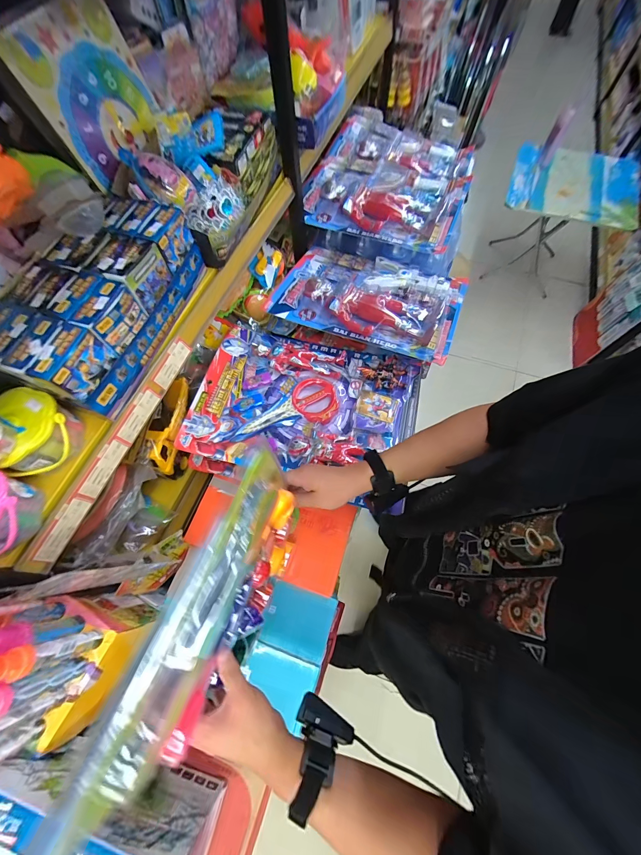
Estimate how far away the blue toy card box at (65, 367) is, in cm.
40.9
